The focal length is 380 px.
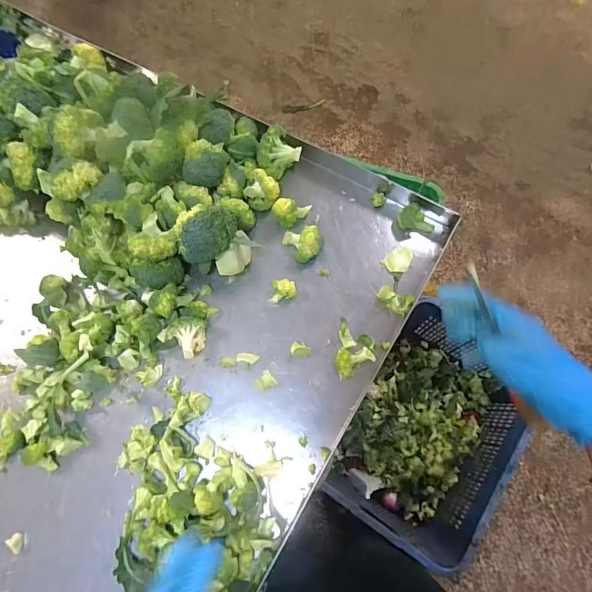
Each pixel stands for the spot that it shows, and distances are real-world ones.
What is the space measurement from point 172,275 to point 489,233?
4.191 feet

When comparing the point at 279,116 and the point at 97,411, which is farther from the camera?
the point at 279,116

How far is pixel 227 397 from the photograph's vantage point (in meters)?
0.474

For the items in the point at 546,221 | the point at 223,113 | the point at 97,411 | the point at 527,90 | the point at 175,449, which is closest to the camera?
the point at 175,449

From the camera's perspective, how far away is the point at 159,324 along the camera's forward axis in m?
0.487

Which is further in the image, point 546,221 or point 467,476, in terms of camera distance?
point 546,221

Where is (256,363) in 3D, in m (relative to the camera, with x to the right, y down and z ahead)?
(-0.051, 0.087, 0.480)

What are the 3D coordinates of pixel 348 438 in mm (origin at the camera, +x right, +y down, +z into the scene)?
(158, 424, 1120)

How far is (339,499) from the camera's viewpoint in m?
0.903

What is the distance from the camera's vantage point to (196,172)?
47.7cm

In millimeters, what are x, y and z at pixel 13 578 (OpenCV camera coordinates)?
(-317, 317, 422)

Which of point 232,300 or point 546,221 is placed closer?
point 232,300

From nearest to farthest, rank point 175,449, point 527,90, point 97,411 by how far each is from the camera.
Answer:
1. point 175,449
2. point 97,411
3. point 527,90

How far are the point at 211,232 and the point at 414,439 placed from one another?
91.7cm

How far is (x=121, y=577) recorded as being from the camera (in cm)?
39.7

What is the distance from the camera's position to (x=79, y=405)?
18.11 inches

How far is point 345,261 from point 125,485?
0.392 metres

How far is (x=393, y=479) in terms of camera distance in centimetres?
108.0

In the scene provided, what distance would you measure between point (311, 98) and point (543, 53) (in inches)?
40.41

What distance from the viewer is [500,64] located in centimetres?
163.0

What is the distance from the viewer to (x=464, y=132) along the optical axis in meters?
1.543

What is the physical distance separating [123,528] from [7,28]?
0.833m

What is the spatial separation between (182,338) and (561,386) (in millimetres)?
400
